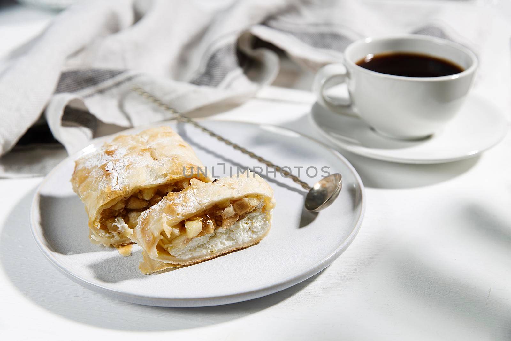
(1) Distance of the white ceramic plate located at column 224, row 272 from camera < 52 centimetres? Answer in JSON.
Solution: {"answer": true}
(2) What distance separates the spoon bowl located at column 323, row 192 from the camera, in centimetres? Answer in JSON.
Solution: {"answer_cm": 42.6}
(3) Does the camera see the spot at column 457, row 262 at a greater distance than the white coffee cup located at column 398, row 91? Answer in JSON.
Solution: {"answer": false}
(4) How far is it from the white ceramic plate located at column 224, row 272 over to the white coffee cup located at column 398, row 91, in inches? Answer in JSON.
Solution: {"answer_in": 7.4}
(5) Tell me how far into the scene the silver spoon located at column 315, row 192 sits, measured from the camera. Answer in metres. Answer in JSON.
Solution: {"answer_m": 0.429}
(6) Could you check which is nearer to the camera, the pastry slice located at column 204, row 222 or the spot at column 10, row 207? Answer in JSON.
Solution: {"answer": "pastry slice located at column 204, row 222"}
